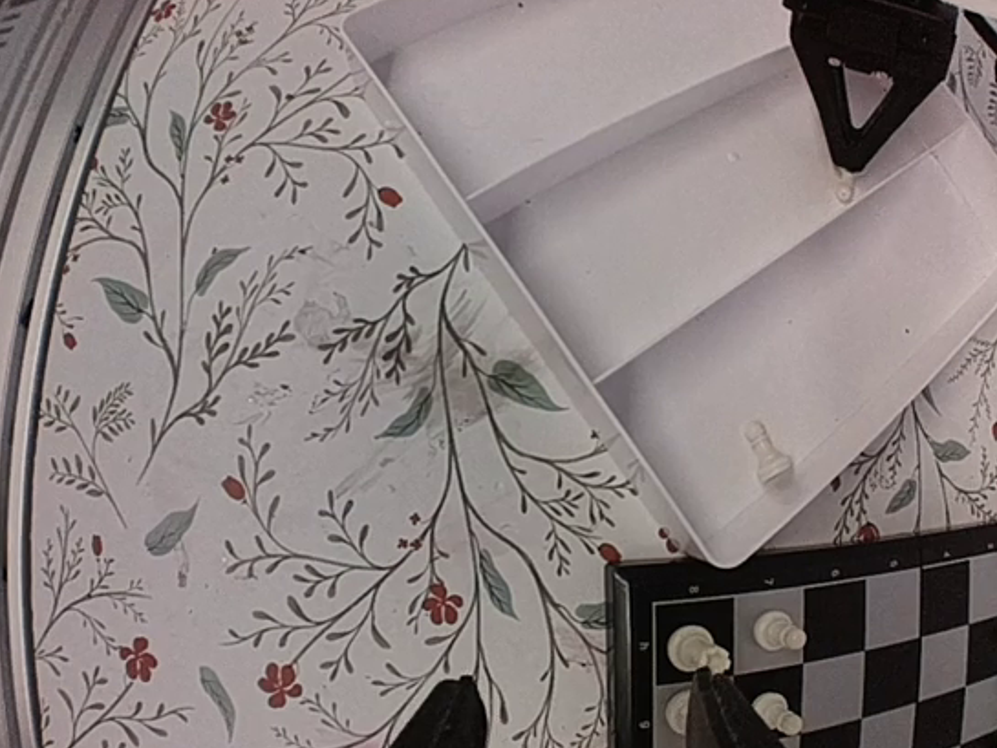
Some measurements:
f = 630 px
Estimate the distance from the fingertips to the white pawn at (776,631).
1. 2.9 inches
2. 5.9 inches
2. 5.9 inches

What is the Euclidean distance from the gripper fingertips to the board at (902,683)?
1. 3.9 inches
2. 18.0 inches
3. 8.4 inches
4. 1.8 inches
3. 8.4 inches

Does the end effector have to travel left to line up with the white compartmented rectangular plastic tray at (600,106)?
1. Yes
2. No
2. No

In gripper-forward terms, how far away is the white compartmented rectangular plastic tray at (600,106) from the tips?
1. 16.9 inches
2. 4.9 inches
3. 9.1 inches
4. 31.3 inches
3. 9.1 inches

